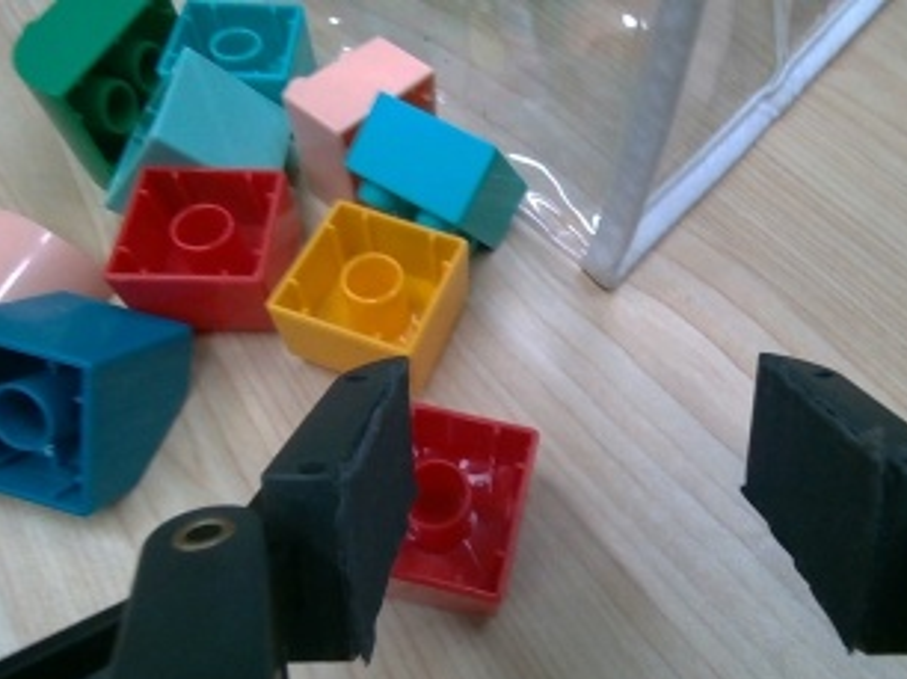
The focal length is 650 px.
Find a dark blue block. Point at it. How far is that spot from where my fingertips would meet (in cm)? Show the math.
Where the fingertips would meet: at (580, 393), depth ≈ 11.2 cm
Dark blue block: at (45, 392), depth ≈ 11.7 cm
Forward = object depth − fingertip depth = 11.7 − 11.2 = 0.5 cm
Right of the fingertips ≈ -9.7 cm
Down from the fingertips ≈ 0.0 cm
Straight-line distance = √(forward² + right² + down²) = √(0.5² + (-9.7)² + 0.0²) = 9.7 cm
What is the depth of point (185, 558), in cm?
6.0
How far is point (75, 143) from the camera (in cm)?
15.8
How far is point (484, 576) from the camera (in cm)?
12.3
